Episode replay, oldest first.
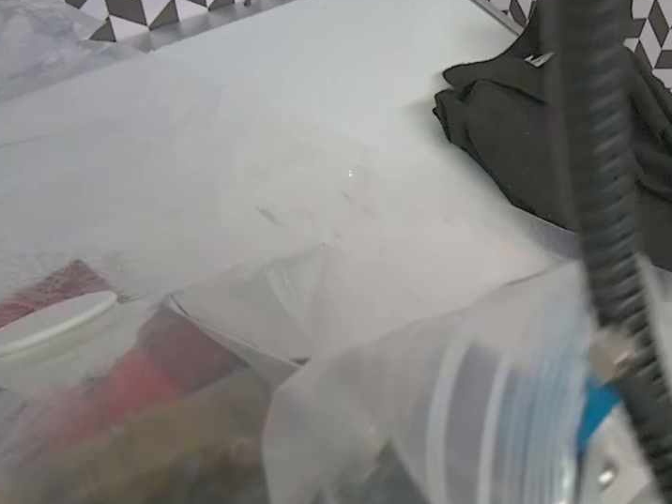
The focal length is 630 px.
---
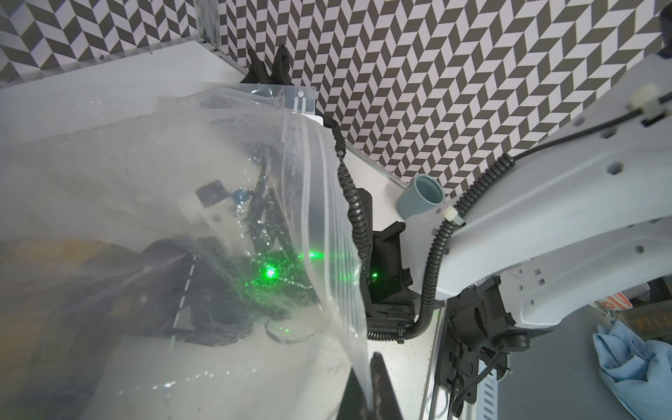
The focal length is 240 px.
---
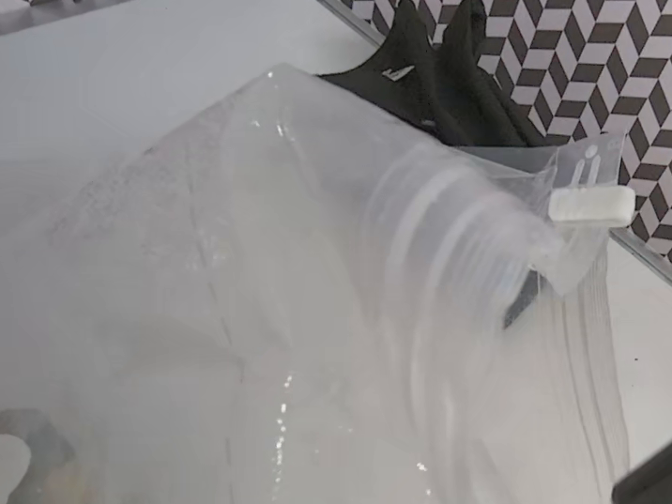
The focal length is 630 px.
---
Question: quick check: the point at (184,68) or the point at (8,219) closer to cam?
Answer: the point at (8,219)

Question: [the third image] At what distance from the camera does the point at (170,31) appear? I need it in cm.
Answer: approximately 60.7 cm

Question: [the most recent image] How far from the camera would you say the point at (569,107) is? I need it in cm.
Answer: approximately 60.0 cm

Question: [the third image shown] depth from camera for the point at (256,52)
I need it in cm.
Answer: approximately 61.2 cm

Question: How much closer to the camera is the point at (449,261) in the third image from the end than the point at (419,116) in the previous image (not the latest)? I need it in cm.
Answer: 7.2 cm

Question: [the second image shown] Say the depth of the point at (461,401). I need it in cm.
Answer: approximately 34.7 cm

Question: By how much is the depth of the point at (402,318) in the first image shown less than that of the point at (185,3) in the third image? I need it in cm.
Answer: 22.6 cm

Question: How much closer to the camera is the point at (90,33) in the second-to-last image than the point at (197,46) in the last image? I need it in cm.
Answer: 22.4 cm

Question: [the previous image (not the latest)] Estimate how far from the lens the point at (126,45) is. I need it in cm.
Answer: approximately 42.9 cm

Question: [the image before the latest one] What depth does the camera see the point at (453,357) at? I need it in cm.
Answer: approximately 37.4 cm

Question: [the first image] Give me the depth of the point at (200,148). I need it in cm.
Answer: approximately 48.4 cm

